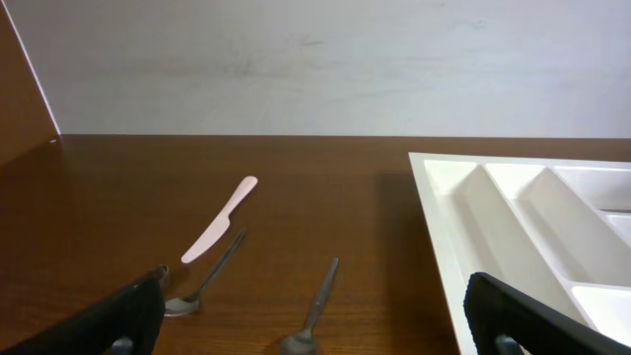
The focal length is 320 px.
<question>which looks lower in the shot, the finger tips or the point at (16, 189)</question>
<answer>the finger tips</answer>
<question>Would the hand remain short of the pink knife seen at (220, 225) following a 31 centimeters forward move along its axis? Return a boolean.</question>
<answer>false</answer>
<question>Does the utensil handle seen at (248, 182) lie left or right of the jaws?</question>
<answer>left</answer>
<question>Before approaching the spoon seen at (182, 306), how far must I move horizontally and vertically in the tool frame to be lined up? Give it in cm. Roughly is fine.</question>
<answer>left by 12 centimeters, down by 15 centimeters</answer>
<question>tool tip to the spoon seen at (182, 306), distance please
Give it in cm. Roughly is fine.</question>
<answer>23 centimeters</answer>
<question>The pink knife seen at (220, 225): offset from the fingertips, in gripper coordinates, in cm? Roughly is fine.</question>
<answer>left by 11 centimeters, down by 15 centimeters, forward by 25 centimeters</answer>
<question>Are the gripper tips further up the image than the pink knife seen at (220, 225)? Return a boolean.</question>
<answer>false</answer>
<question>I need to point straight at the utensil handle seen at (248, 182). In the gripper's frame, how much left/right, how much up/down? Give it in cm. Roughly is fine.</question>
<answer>left by 10 centimeters, down by 14 centimeters</answer>
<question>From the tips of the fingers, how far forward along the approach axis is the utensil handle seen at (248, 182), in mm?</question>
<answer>338 millimeters</answer>
